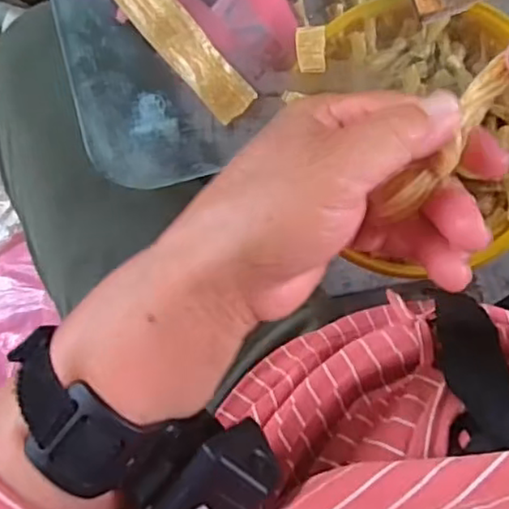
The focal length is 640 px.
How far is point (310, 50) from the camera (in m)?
0.355
